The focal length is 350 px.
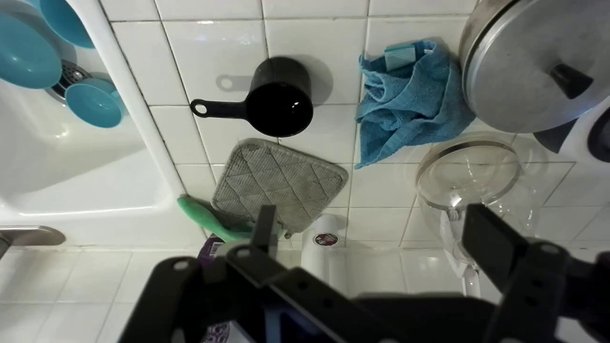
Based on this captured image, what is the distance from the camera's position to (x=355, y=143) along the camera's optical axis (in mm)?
502

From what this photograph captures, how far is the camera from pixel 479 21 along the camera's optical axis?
0.336 m

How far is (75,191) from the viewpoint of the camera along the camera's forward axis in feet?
2.245

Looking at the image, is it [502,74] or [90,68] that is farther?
[90,68]

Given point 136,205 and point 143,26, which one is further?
point 136,205

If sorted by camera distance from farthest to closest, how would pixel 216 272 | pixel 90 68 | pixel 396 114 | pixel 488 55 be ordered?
1. pixel 90 68
2. pixel 396 114
3. pixel 488 55
4. pixel 216 272

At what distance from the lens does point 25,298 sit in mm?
685

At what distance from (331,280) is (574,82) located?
19.34 inches

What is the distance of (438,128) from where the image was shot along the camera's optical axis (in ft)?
1.419

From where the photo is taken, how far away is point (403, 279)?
684mm

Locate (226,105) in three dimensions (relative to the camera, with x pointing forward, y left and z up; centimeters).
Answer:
(38.5, 9.0, 7.5)

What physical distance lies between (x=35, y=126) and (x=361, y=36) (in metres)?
0.712

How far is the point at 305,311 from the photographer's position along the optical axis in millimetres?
82

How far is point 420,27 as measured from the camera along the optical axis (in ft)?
1.233

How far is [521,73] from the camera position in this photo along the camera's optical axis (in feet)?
1.084

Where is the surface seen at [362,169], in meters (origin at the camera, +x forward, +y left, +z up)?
(0.543, -0.085, 0.007)

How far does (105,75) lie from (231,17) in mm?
396

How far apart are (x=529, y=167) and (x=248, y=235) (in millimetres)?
464

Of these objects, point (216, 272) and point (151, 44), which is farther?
point (151, 44)

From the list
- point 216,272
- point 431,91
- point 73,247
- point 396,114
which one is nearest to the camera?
point 216,272

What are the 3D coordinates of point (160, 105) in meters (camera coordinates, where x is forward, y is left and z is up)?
(0.464, 0.195, 0.091)

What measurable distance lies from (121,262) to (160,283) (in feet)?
2.389

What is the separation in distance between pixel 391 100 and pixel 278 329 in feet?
1.029
